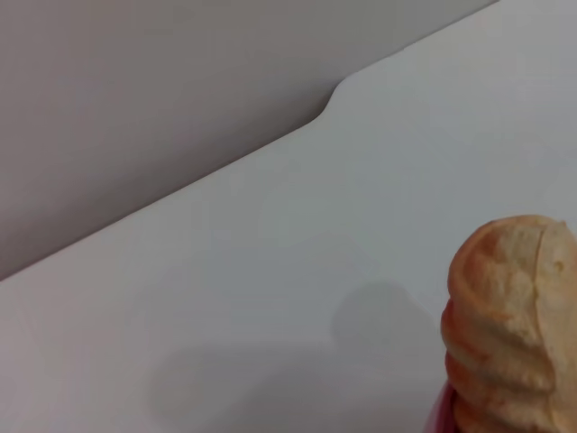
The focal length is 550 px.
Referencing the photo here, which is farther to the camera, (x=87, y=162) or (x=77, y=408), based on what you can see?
(x=87, y=162)

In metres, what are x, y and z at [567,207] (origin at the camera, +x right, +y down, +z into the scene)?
(0.189, -0.007, 0.367)

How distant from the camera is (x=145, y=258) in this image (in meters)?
0.35

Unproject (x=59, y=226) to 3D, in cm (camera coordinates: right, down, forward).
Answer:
(-14.7, 0.5, 36.5)

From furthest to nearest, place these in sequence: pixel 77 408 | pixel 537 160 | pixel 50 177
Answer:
pixel 537 160
pixel 50 177
pixel 77 408

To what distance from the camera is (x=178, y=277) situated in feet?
1.11

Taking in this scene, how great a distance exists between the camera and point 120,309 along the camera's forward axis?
1.063 ft

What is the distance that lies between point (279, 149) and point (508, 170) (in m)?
0.16

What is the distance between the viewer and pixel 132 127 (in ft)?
1.13

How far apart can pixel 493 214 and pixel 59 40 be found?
0.916 feet

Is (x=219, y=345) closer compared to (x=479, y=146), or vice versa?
(x=219, y=345)

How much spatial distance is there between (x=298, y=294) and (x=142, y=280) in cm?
9.6

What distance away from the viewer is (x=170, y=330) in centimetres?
31.6

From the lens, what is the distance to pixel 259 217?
0.36m

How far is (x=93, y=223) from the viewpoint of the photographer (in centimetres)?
38.2

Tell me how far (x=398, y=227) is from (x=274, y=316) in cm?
10.3

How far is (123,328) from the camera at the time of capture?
31.6cm

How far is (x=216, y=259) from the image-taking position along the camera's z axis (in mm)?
345

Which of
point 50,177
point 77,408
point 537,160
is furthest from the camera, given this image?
point 537,160

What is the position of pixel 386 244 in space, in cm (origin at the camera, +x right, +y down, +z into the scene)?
(6.6, 1.6, 35.2)

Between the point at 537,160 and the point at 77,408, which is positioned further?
the point at 537,160

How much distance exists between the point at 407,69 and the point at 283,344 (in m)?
0.27
